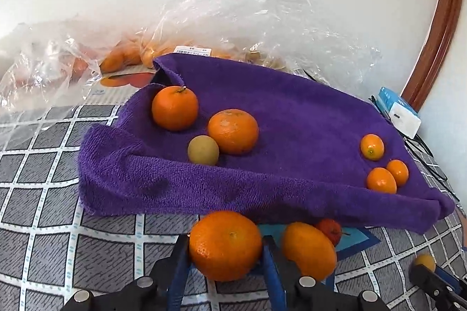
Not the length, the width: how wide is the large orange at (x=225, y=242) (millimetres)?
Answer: Approx. 37 mm
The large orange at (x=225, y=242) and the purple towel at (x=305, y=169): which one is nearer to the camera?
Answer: The large orange
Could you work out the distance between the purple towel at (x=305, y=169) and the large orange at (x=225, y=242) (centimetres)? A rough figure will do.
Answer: Approx. 12 cm
